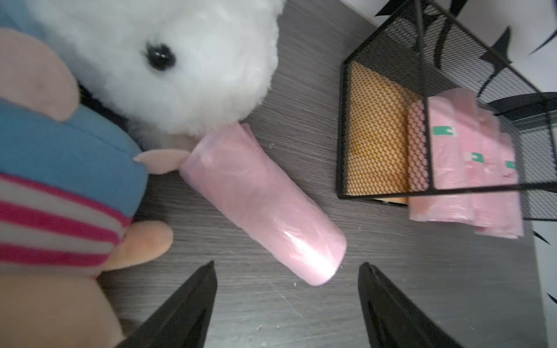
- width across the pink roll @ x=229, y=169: 4.7 cm
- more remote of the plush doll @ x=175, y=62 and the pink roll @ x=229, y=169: the pink roll
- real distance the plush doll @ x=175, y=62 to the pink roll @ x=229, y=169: 5.8 cm
